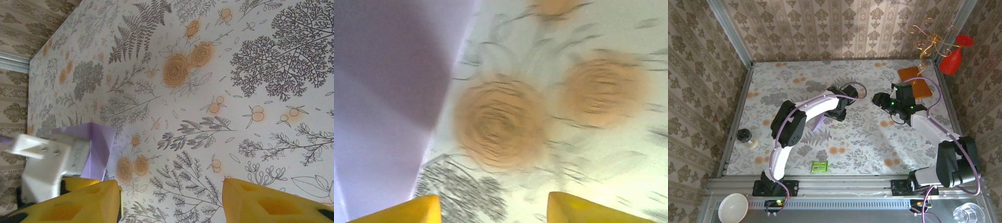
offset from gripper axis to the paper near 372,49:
50 millimetres left, then 47 millimetres up.
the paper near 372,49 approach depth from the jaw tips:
38 millimetres.
